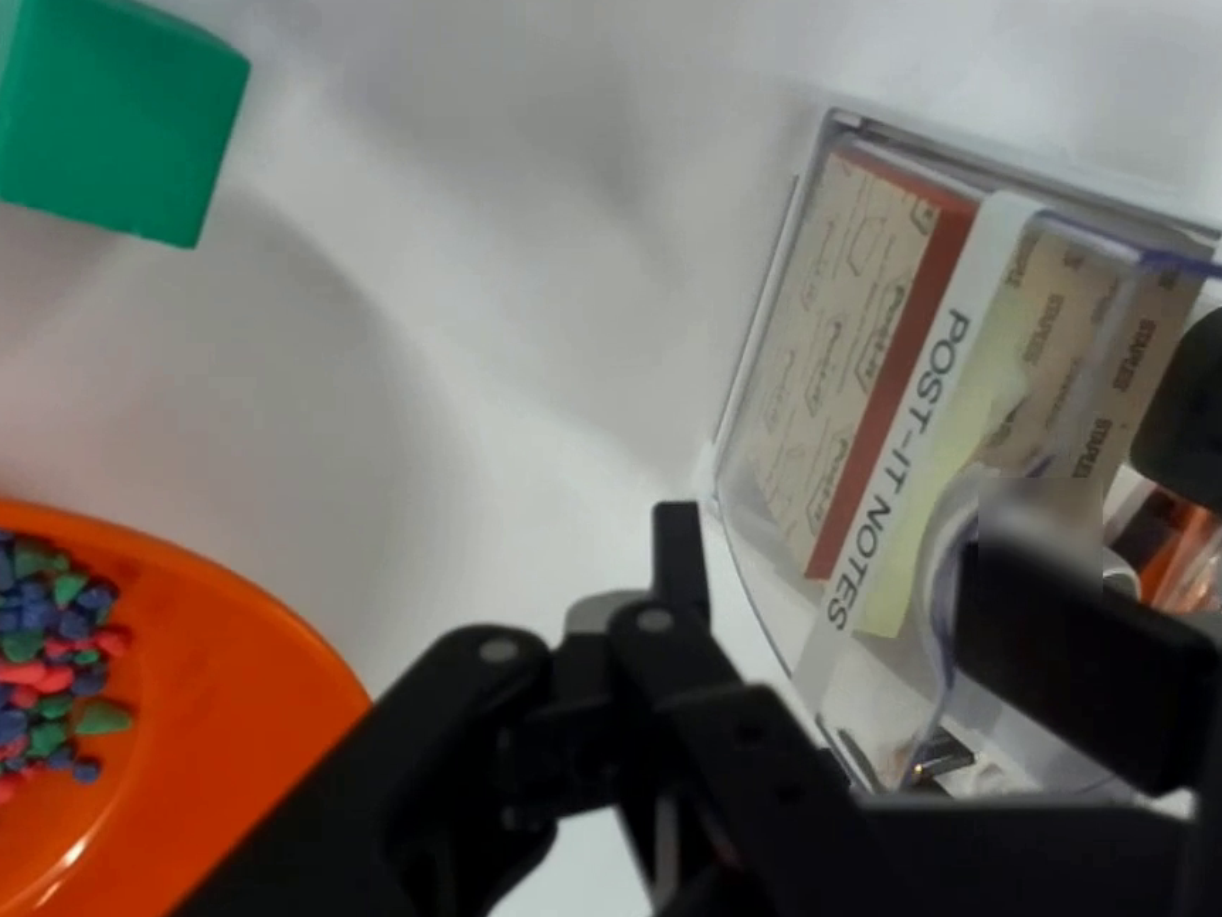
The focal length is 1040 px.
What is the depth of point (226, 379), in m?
0.200
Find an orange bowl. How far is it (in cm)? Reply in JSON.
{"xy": [245, 696], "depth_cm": 19.9}
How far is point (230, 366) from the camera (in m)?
0.199
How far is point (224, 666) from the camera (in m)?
0.199
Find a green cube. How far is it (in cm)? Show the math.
Location: (107, 87)
Edges: (66, 216), (131, 0)
Size in the image = √((131 − 66)² + (216 − 0)²) = 226 px
Actual size ≈ 3.1 cm
Depth = focal length × actual size ÷ size in the image = 1040 × 3.1 ÷ 226 = 14.3 cm
